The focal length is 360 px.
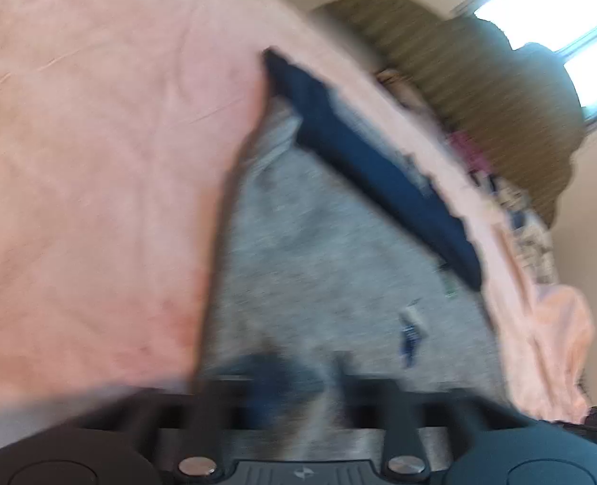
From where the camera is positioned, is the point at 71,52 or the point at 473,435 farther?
the point at 71,52

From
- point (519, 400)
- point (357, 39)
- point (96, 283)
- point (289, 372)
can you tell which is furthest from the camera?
point (357, 39)

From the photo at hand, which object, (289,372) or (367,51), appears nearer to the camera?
(289,372)

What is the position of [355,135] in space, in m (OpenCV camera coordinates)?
(0.062, -0.118, 0.376)

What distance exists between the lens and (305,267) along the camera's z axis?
0.212 meters

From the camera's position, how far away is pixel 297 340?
17.4 centimetres

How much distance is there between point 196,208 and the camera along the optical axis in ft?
0.586

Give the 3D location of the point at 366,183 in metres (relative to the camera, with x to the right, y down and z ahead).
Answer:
(0.063, -0.056, 0.324)

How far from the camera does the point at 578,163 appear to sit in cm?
168.5

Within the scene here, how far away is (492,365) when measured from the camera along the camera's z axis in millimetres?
377

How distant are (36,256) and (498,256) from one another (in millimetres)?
813

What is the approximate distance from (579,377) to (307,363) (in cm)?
112.3

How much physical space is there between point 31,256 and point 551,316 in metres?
1.114

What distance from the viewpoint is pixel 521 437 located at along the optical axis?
0.058m

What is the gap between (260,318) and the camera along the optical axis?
166 mm

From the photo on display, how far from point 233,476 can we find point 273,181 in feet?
0.646

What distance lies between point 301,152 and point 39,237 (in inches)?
8.30

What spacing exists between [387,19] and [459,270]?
128.2 centimetres

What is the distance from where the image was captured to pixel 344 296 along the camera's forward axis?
225 millimetres

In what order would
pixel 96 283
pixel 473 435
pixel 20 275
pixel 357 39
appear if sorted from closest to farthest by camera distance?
1. pixel 473 435
2. pixel 20 275
3. pixel 96 283
4. pixel 357 39

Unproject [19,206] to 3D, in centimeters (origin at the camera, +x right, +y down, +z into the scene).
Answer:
(-11.2, -1.7, 11.0)

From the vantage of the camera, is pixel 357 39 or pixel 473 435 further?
pixel 357 39

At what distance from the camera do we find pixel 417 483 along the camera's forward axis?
2.06 inches
